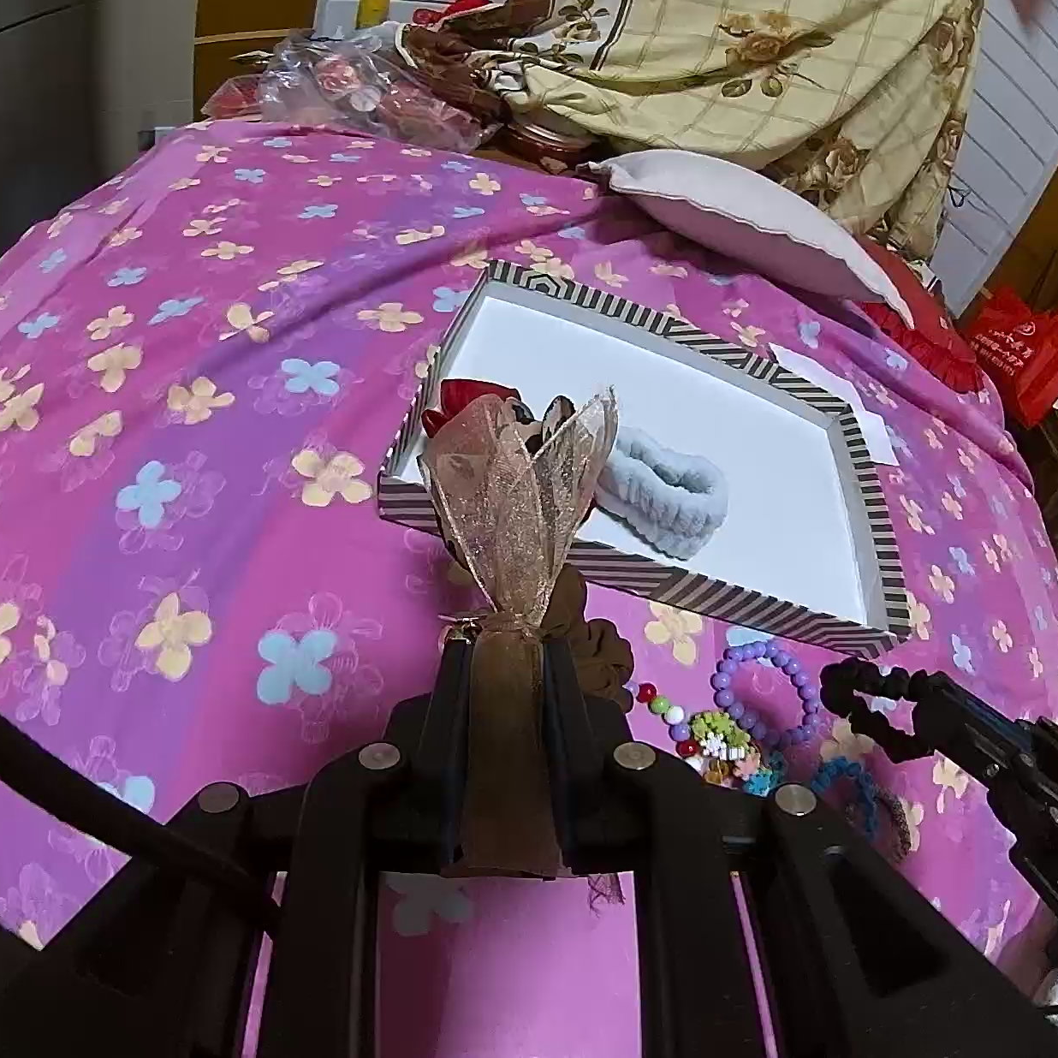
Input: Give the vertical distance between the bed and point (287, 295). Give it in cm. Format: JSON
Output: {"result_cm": 1.7}
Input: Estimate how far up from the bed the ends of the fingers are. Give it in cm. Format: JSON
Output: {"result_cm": 10.5}
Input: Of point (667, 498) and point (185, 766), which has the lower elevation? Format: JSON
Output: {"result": "point (185, 766)"}
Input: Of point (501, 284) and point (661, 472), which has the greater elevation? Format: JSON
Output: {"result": "point (661, 472)"}
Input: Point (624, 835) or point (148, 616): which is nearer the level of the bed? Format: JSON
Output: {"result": "point (148, 616)"}
